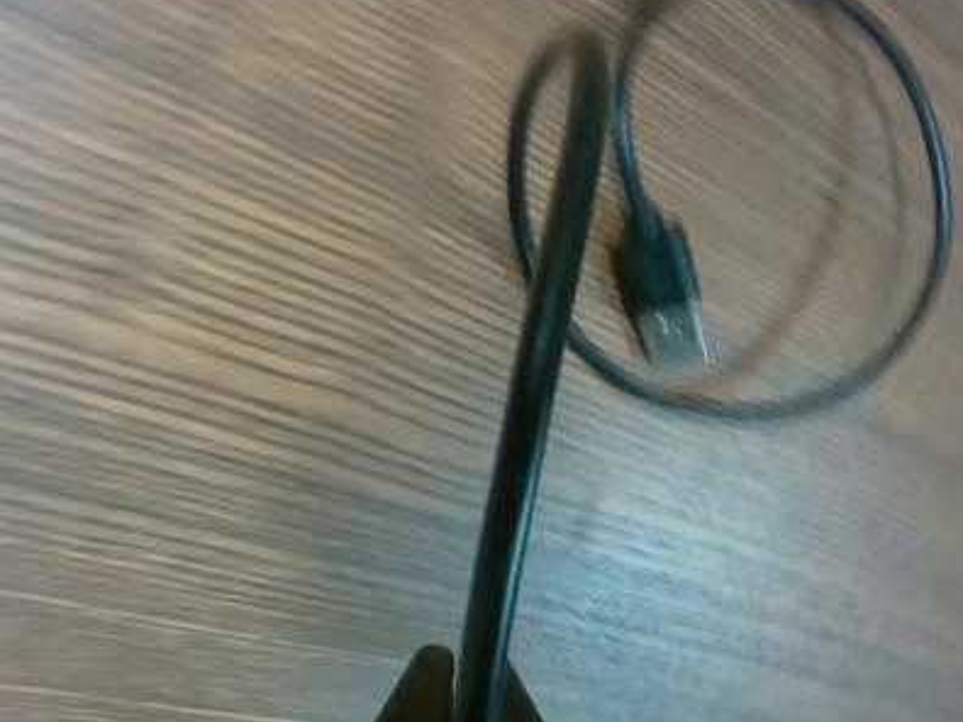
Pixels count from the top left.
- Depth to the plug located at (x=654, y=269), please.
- 16.6 centimetres
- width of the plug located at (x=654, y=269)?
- 1.6 centimetres
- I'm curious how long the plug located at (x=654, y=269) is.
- 3.7 centimetres
